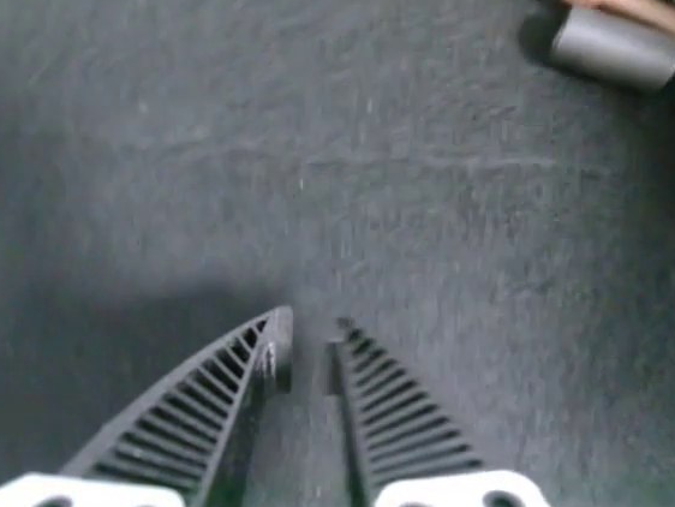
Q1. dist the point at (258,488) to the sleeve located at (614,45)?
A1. 15.9 cm

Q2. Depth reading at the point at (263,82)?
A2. 17.5 cm

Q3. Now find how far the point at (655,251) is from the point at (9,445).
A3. 18.3 cm

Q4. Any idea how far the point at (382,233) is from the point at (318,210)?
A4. 2.0 cm

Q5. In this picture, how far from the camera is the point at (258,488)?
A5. 13.6 cm

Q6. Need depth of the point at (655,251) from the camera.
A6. 15.4 cm

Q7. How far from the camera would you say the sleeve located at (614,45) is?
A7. 16.1 cm

